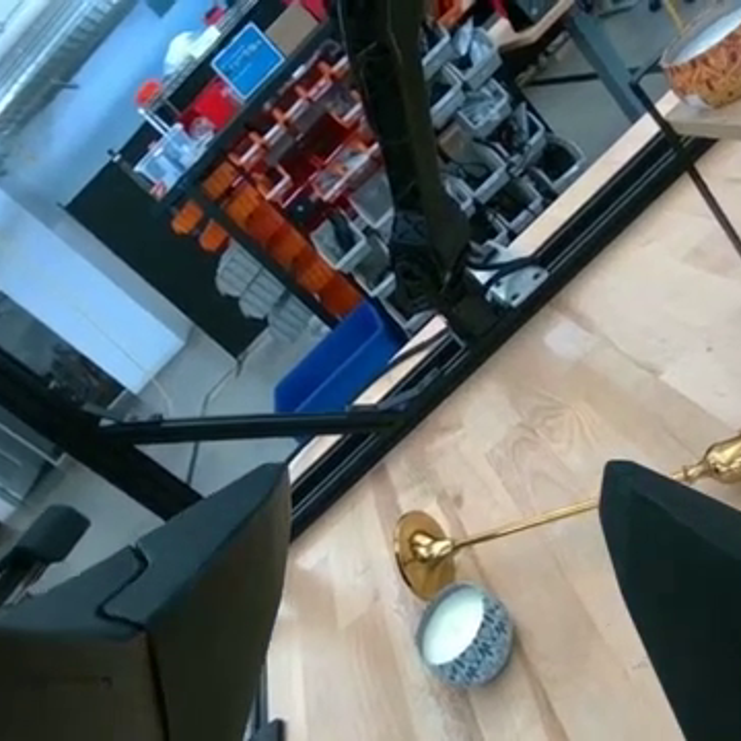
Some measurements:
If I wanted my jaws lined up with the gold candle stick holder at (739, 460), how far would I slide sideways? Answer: Something like 18.8 cm to the right.
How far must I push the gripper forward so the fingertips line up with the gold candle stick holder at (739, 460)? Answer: The gold candle stick holder at (739, 460) is 23.0 cm ahead.
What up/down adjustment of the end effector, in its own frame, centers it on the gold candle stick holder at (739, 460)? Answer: In the gripper's own frame, the vertical correction needed to align with the gold candle stick holder at (739, 460) is 11.6 cm down.
